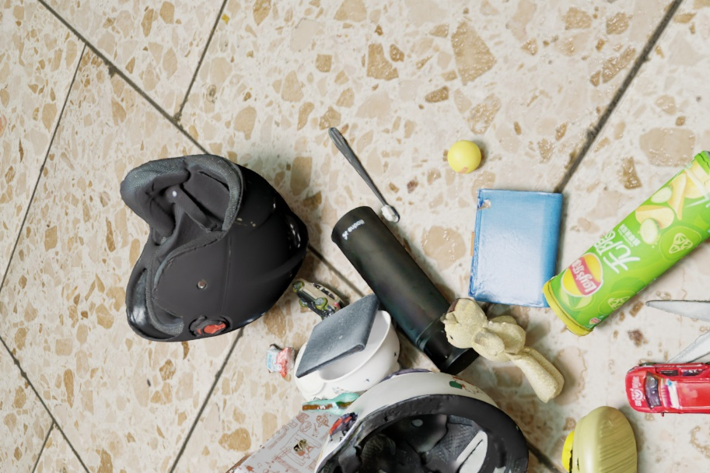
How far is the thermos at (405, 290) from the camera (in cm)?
89.8
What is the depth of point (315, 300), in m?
0.98
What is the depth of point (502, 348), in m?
0.77
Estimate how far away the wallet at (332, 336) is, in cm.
91.6
